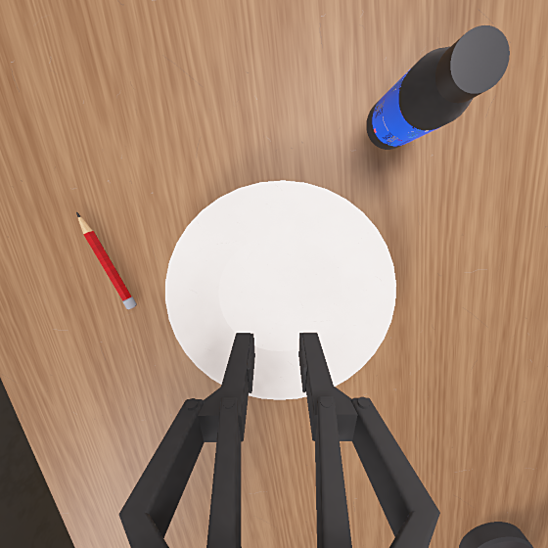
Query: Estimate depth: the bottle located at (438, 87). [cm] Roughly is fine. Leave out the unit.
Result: 15
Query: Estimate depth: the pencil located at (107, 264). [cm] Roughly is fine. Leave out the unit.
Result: 26
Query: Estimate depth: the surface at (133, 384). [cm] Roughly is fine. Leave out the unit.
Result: 30
